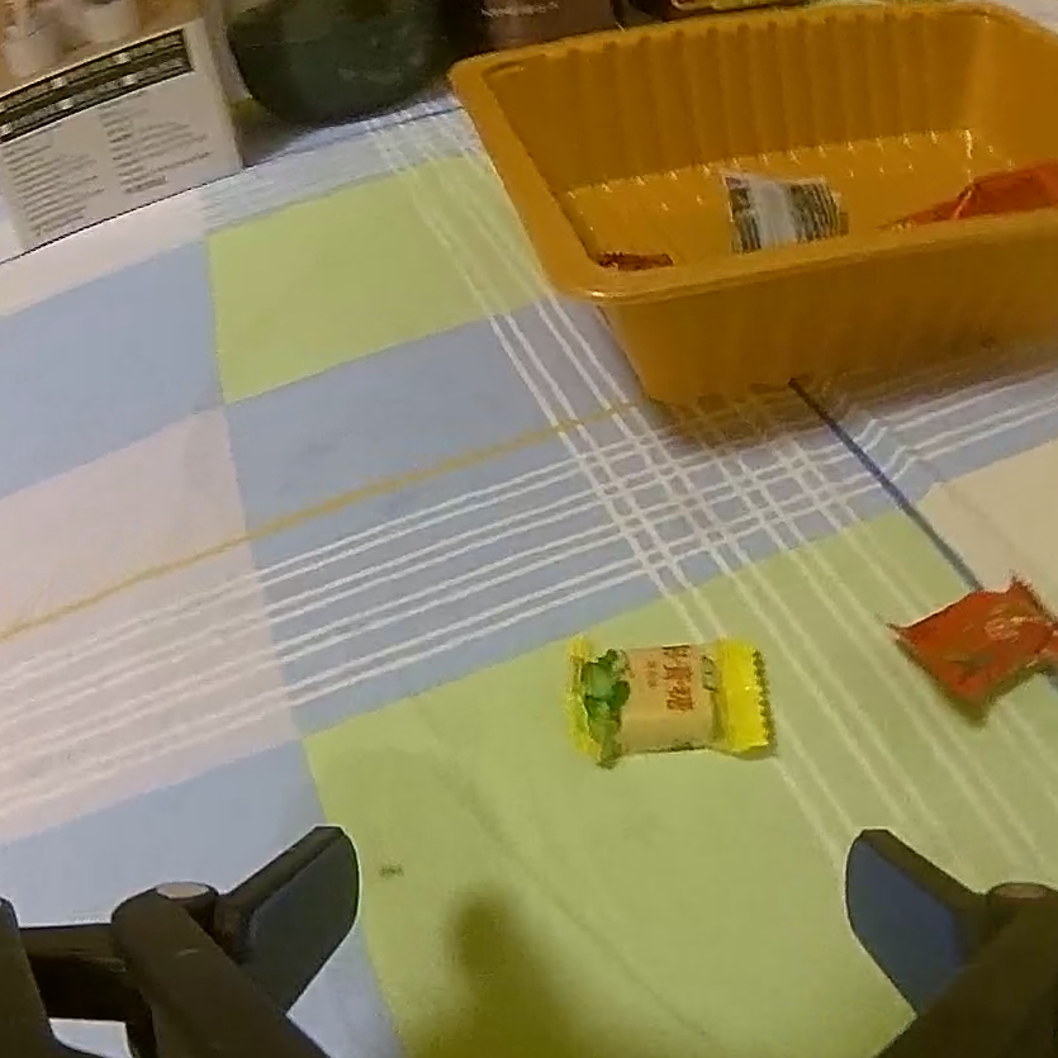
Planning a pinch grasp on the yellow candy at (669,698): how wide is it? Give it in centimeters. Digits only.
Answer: 2.5
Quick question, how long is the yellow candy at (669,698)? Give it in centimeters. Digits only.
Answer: 4.7
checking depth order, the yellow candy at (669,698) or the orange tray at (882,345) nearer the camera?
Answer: yellow candy
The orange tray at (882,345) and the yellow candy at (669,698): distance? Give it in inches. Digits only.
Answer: 5.8
